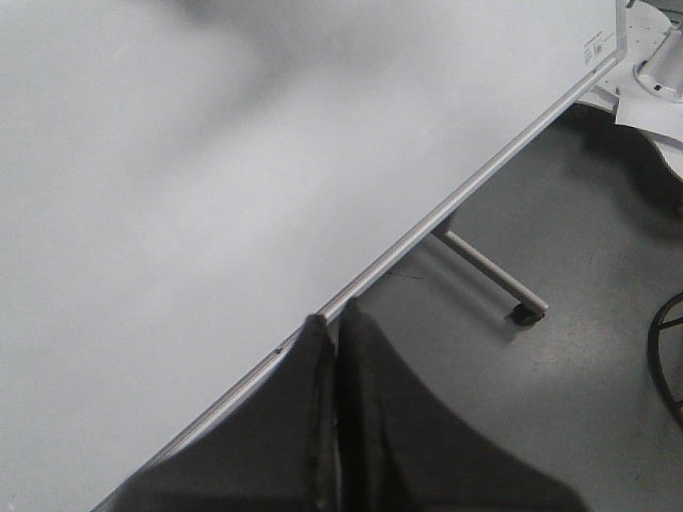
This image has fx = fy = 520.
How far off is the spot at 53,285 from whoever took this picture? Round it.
Roughly 12 in.
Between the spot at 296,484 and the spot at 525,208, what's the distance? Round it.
About 62 in.
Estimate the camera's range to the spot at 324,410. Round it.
Maybe 4 in.
